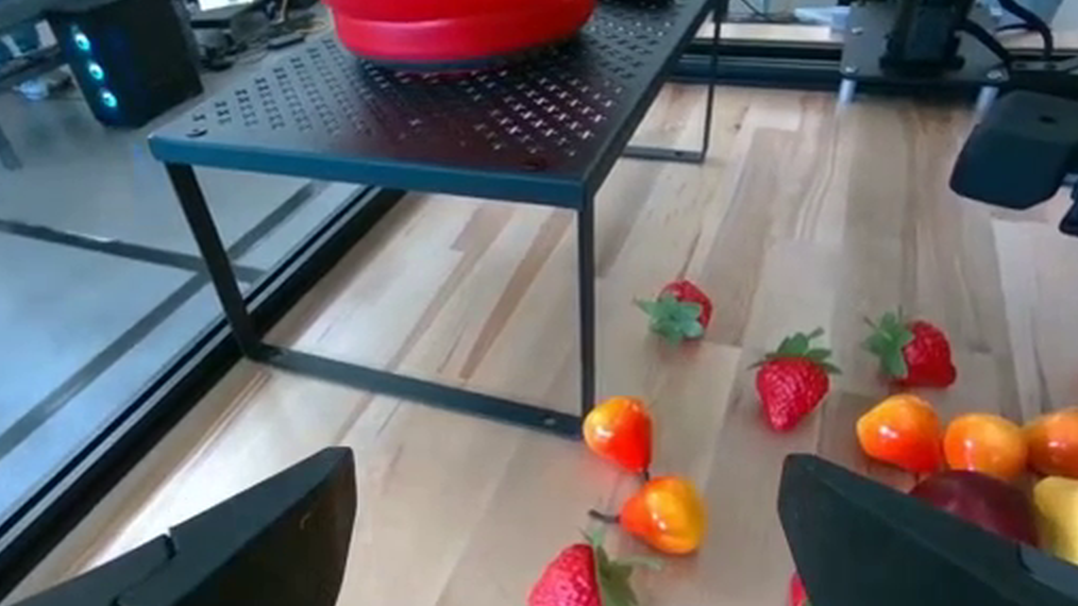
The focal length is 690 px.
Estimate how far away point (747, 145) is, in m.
0.557
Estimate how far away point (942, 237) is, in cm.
43.9
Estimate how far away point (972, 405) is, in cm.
33.3
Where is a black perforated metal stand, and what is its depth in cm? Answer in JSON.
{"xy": [500, 135], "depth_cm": 28.8}
